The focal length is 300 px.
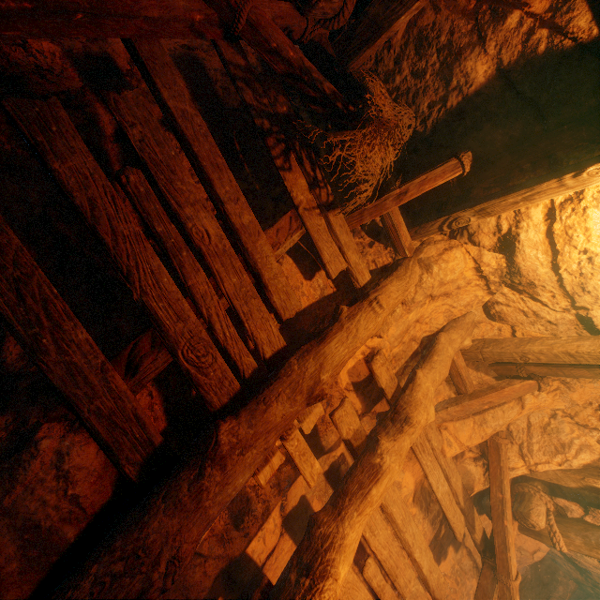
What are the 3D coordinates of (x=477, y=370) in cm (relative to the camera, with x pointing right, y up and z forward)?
(227, -91, 384)

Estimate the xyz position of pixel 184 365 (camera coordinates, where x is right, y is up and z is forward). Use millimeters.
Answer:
(-718, -404, 1859)

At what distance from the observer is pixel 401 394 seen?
3061mm

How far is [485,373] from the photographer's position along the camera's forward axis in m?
3.81

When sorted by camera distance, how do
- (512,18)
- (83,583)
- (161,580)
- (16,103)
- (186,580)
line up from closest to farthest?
1. (83,583)
2. (161,580)
3. (16,103)
4. (186,580)
5. (512,18)

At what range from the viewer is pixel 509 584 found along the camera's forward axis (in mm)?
3402

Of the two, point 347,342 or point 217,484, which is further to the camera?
point 347,342

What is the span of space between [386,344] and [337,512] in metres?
1.68

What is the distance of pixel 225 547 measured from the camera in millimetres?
2404

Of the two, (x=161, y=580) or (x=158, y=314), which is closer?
(x=161, y=580)

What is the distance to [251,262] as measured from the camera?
225cm

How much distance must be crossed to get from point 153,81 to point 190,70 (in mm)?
809

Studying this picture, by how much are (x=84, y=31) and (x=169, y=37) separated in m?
0.55

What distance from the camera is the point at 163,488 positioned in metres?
1.53

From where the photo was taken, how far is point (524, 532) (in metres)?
4.03

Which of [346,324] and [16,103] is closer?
[16,103]

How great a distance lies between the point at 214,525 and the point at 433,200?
3.63m

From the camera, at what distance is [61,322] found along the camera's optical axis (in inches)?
58.8

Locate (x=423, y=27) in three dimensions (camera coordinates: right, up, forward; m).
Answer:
(1.16, 2.57, 2.83)

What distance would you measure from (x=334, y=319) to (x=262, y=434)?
109 centimetres

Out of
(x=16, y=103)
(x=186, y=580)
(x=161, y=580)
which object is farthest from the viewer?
(x=186, y=580)

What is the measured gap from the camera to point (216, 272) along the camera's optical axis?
207 centimetres

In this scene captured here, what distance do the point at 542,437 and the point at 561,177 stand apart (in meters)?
3.31
